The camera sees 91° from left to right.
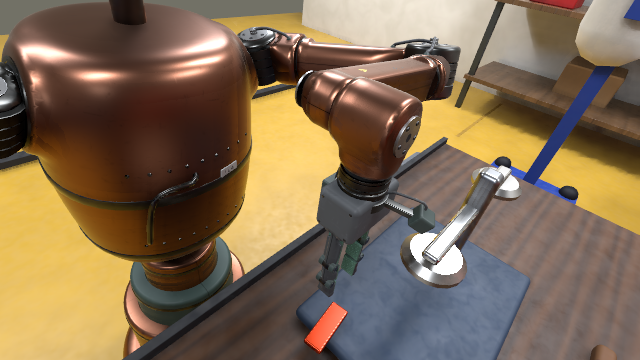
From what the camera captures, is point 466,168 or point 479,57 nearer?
point 466,168

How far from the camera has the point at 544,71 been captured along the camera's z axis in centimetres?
382.2

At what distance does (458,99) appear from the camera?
3.73m

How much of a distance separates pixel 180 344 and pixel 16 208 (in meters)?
1.93

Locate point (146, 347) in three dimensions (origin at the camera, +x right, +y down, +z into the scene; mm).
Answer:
(-299, 289, 546)

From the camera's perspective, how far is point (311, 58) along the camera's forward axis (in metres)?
0.66

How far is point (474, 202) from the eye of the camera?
1.709 ft

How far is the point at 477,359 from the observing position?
23.46 inches

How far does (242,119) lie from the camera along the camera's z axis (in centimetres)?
63.3

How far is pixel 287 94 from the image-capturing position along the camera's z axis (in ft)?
11.44

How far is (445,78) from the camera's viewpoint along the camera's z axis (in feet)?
1.66

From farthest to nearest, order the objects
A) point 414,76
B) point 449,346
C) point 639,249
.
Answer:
1. point 639,249
2. point 449,346
3. point 414,76

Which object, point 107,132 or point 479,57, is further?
point 479,57

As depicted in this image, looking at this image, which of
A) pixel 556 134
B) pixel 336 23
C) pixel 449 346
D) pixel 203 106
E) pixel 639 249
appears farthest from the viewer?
pixel 336 23

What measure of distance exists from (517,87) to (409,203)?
3.21 meters

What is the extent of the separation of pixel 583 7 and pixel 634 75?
0.92 m

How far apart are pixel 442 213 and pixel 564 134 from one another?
5.313 ft

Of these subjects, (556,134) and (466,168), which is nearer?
(466,168)

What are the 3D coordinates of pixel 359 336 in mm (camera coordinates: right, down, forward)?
(75, 298, 603)

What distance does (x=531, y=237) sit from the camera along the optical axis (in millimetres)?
922

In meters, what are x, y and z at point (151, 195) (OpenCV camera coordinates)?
(-0.298, 0.027, 0.560)

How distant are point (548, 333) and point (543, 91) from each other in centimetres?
353.2

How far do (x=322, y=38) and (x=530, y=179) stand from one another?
432.8 centimetres
